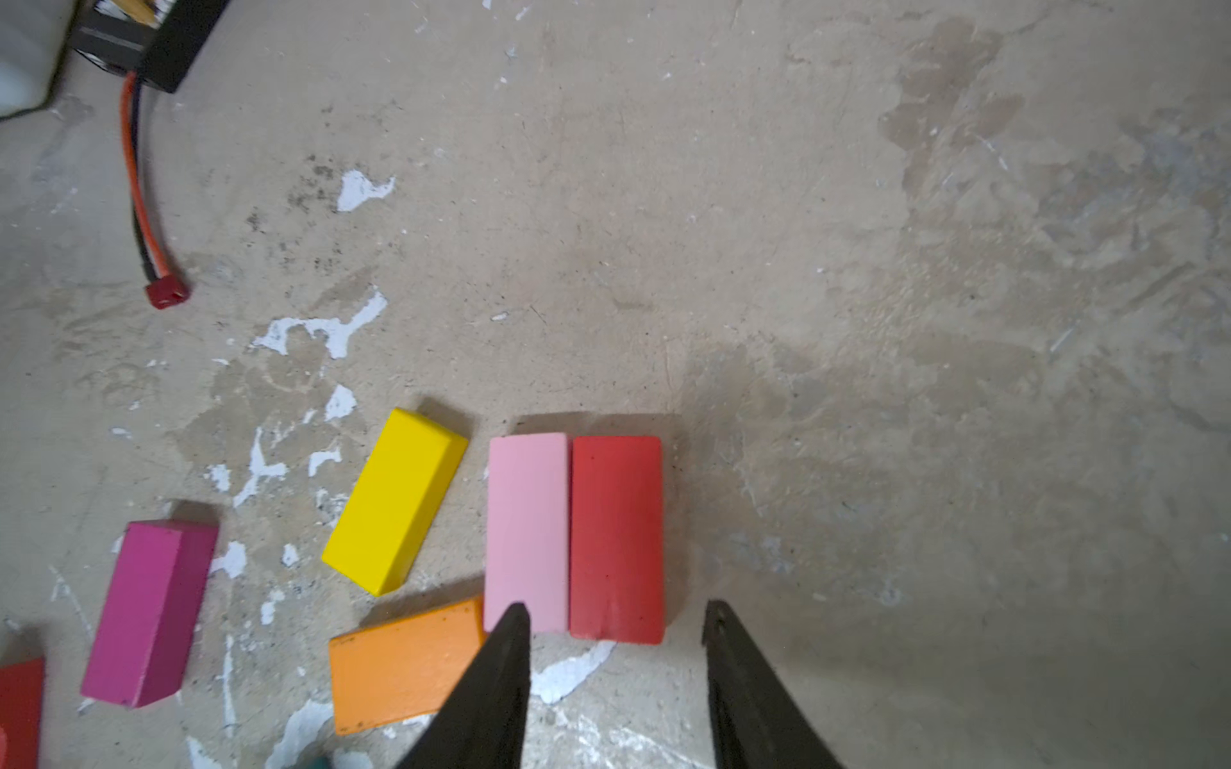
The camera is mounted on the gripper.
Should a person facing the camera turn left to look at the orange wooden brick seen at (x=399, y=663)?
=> no
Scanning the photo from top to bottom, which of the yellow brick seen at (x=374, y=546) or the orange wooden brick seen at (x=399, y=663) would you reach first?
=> the yellow brick
